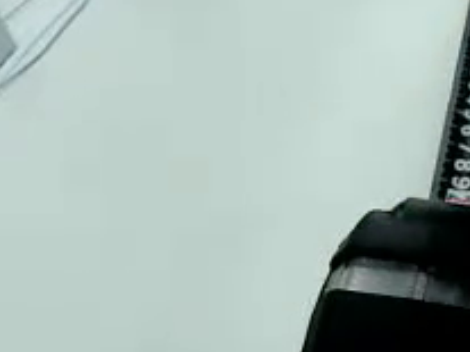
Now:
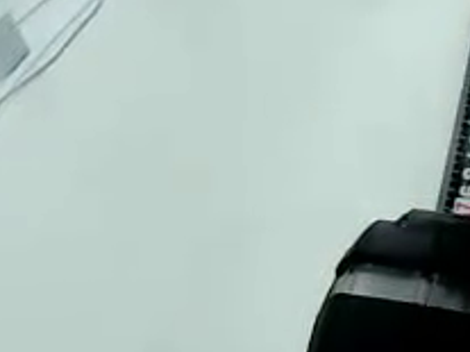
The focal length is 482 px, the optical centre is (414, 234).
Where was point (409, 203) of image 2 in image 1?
[403, 193]
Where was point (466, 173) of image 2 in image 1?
[458, 164]
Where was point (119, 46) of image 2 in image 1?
[106, 42]
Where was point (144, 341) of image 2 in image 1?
[135, 337]
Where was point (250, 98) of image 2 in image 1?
[239, 93]
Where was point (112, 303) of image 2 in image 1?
[102, 299]
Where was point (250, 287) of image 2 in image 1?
[242, 281]
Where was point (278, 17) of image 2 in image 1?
[266, 11]
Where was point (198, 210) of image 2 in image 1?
[188, 204]
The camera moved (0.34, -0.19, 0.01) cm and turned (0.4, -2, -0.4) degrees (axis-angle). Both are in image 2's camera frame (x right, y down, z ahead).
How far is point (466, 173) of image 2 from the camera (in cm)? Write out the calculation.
Match in image 1: (458, 164)
Lens distortion: small
With the camera's turn undone = (458, 164) rotated by (-0.4, 2, 0.4) degrees = (475, 168)
Parallax in x = 475 − 466 = 9 px, too small to triangulate
Depth by eye ≈ 20.3 cm
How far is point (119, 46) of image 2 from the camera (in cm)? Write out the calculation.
Match in image 1: (106, 42)
Lens distortion: too large to triangulate
Depth by eye ≈ 30.9 cm
